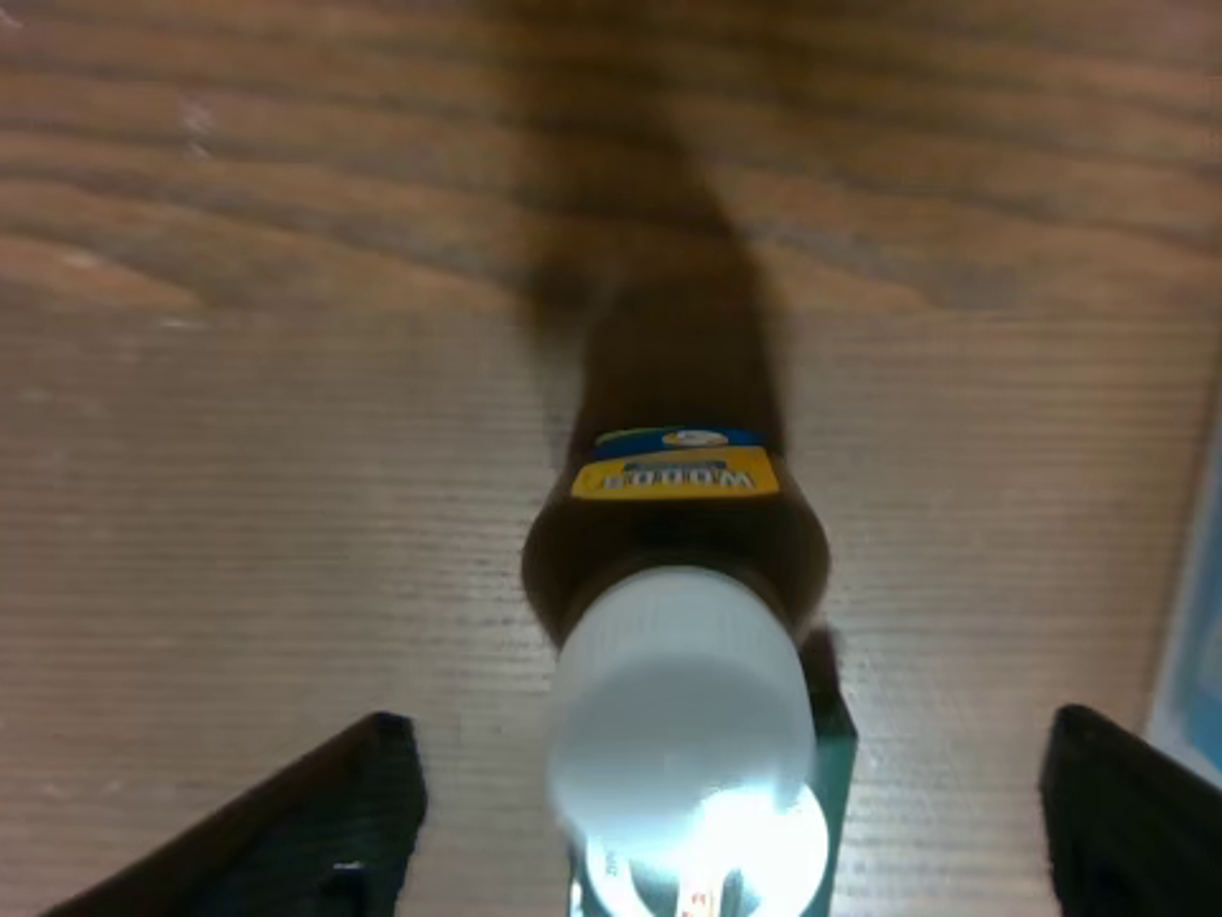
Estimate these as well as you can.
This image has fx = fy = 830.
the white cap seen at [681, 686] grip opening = 3 centimetres
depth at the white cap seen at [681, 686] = 9 centimetres
